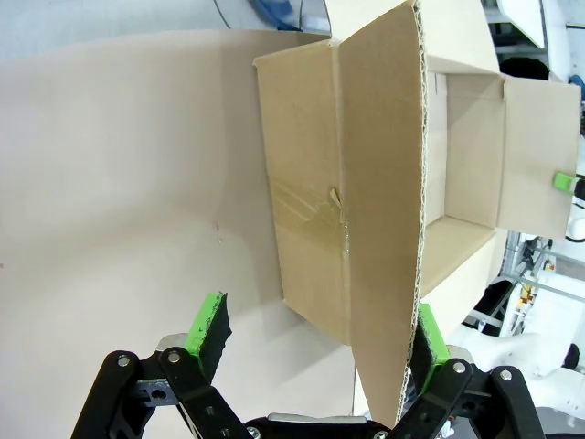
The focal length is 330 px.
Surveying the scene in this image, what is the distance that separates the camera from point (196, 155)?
0.870ft

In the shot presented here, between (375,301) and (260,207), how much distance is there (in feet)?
0.59

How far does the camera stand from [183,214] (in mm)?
267

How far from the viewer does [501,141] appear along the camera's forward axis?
0.39 meters

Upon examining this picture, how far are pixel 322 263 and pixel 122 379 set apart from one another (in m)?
0.19

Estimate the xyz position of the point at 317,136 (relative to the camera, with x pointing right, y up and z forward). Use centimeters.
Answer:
(1.2, 6.7, 21.6)

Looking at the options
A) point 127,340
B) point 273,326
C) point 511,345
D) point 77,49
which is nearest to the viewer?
point 77,49

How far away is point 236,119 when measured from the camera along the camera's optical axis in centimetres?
28.2

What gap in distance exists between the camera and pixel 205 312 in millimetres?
122

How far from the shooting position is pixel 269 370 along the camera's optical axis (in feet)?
1.19

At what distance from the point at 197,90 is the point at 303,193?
5.01 inches

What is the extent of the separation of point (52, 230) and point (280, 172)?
193 millimetres

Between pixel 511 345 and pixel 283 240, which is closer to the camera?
pixel 283 240

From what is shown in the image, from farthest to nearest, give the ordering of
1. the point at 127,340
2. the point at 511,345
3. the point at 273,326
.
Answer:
the point at 511,345
the point at 273,326
the point at 127,340

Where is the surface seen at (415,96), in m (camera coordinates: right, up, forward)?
(0.038, 0.046, 0.097)

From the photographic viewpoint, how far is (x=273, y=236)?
0.33 meters

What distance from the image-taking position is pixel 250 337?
336 millimetres

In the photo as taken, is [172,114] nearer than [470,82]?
Yes

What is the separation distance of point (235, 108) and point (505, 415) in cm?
29.1

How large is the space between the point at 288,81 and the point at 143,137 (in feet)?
0.39

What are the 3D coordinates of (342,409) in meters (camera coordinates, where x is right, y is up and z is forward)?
(0.070, -0.280, 0.482)

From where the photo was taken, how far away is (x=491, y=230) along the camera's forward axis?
0.43 m

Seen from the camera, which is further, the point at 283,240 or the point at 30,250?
the point at 283,240
